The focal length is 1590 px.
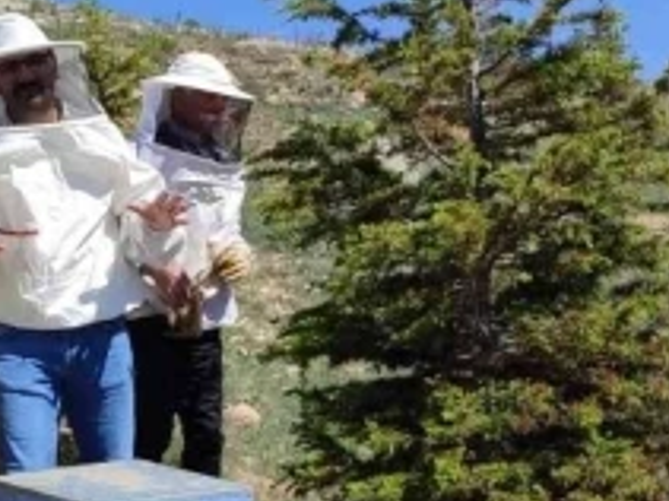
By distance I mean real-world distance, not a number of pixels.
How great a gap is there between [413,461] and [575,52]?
144cm

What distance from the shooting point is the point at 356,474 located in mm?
5321

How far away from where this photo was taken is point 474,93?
5.49 metres

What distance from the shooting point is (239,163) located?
605 cm

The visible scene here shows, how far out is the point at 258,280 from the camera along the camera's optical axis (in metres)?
16.7

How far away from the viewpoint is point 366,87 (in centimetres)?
531

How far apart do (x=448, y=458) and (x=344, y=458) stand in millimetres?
424

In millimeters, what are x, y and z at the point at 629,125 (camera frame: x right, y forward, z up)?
(941, 5377, 401)

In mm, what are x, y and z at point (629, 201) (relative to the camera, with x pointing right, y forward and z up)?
(933, 5315, 153)

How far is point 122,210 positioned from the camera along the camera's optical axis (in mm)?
5490

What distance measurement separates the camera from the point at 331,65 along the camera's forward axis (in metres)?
5.38

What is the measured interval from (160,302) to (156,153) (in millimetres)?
627

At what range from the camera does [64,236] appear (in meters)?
5.29

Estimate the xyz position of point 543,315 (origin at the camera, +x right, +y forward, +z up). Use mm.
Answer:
(669, 5313, -215)

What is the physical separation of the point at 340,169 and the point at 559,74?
77 cm

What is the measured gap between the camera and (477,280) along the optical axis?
535cm
